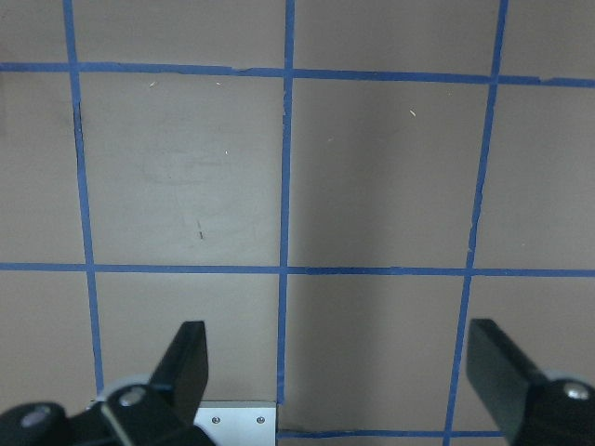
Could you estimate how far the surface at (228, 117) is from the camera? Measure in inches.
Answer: 19.9 inches or so.
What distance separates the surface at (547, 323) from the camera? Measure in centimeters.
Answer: Its depth is about 57.0 centimeters.
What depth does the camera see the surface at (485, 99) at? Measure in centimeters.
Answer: Looks like 51.4 centimeters.
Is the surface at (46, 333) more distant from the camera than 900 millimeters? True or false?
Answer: False
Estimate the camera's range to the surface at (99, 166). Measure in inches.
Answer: About 20.0 inches from the camera.
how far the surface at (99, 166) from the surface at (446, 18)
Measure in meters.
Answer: roughly 0.439 meters
